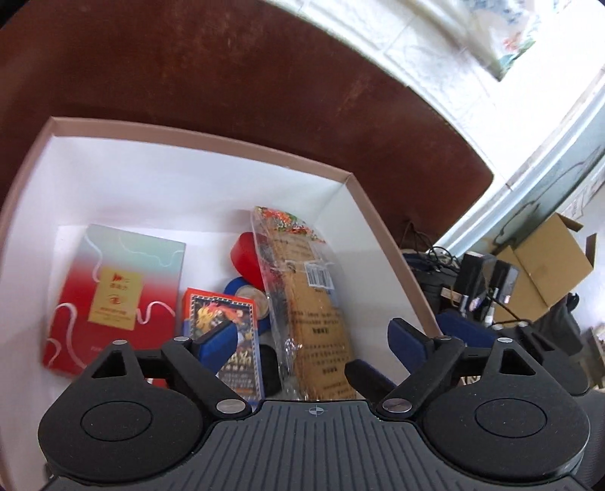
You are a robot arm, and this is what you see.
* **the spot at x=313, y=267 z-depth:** 28.7 cm.
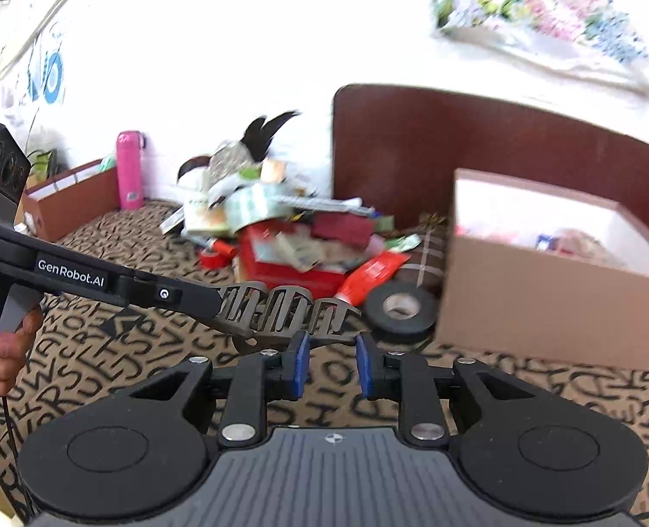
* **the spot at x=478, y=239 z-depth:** 23.9 cm.
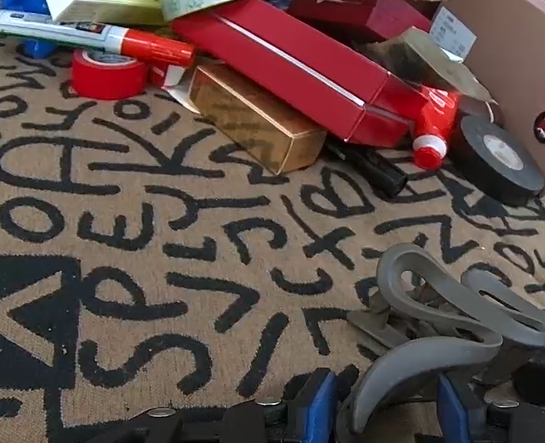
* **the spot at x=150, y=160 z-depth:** 23.2 cm.
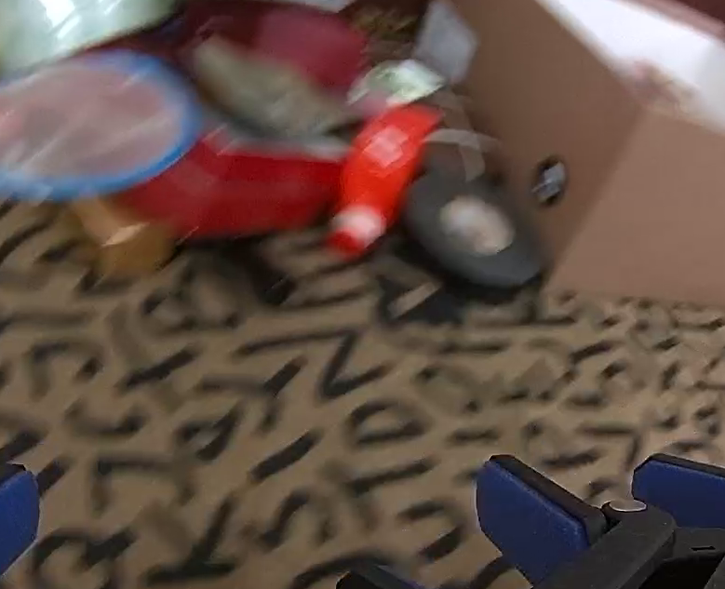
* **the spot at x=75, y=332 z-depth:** 25.0 cm.
